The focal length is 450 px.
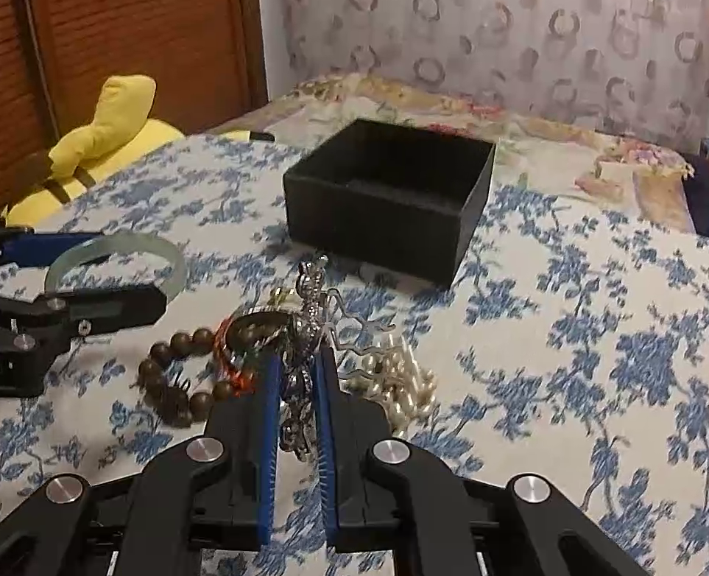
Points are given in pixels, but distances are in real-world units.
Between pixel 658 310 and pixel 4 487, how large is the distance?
42.8 cm

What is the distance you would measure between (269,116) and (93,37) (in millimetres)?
556

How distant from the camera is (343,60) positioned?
211.8cm

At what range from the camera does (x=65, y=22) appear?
681 mm

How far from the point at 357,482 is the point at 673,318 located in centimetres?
30.1

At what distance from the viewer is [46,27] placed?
641mm

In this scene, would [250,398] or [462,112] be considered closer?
[250,398]

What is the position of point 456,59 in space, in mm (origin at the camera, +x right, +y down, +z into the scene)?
(507, -1056, 1911)

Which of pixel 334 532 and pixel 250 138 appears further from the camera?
pixel 250 138

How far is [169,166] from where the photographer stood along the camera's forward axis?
458 mm

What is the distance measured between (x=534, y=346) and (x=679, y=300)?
0.14 metres

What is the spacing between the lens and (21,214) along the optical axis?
53.1cm

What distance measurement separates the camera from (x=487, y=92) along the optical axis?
6.436ft

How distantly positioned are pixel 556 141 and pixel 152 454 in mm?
1328

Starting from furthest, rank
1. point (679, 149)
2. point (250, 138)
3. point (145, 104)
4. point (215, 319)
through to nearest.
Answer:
point (679, 149), point (250, 138), point (145, 104), point (215, 319)

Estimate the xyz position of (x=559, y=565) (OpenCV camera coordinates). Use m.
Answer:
(0.033, 0.043, 0.055)

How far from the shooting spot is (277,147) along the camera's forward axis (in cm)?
47.8

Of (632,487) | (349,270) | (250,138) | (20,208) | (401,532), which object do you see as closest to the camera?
(401,532)

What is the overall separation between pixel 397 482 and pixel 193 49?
4.272 ft

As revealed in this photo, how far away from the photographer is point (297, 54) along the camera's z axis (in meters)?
2.18

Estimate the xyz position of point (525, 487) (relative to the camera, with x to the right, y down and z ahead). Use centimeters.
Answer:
(3.1, 3.6, 7.2)

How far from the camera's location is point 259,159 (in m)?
0.46

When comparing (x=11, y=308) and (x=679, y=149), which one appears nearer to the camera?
(x=11, y=308)
